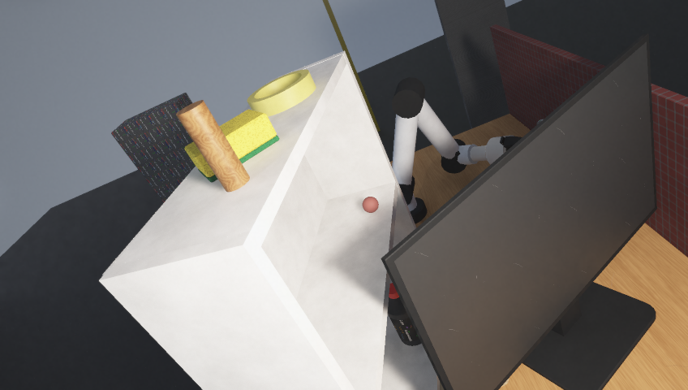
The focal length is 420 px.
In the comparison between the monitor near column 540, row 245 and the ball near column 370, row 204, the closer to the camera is the monitor.
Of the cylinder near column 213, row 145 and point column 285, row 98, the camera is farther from point column 285, row 98.
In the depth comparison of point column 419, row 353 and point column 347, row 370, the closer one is point column 347, row 370.
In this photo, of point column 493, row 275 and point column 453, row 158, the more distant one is point column 453, row 158.
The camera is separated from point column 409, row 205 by 1183 mm.
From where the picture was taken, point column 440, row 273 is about 513 mm away.
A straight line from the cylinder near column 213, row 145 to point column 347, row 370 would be 319 mm long.
